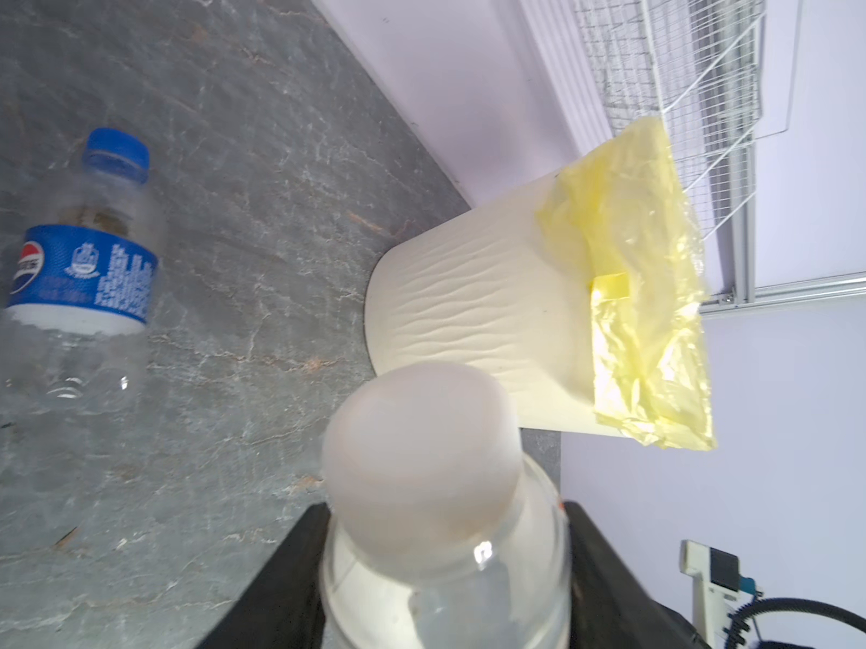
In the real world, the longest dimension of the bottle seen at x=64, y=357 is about 6in.
